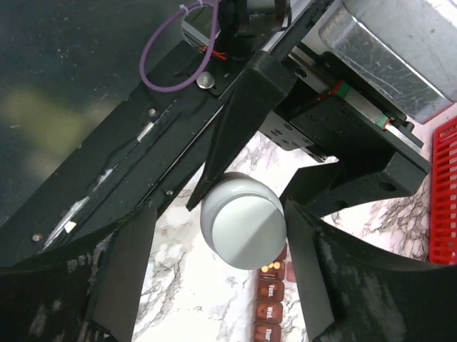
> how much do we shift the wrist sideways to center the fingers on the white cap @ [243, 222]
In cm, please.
Right by 1.3 cm
